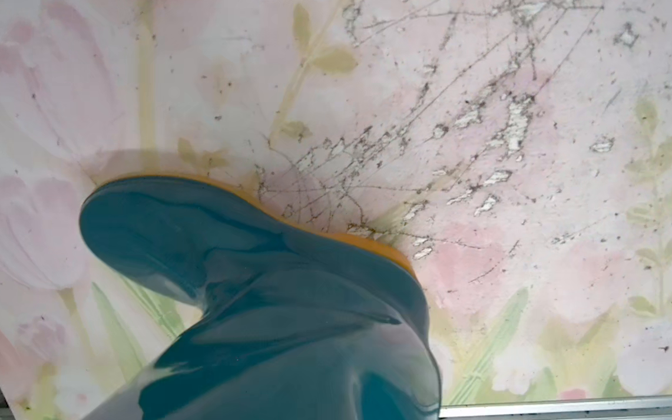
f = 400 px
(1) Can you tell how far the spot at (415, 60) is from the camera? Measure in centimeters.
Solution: 26.8 cm
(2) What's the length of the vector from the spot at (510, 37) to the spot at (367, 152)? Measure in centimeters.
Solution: 11.3 cm
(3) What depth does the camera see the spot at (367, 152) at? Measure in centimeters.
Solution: 28.7 cm
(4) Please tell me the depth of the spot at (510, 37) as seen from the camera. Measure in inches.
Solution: 10.2 in
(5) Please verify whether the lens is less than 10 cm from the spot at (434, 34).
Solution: Nope
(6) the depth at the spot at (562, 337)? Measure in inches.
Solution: 12.0 in
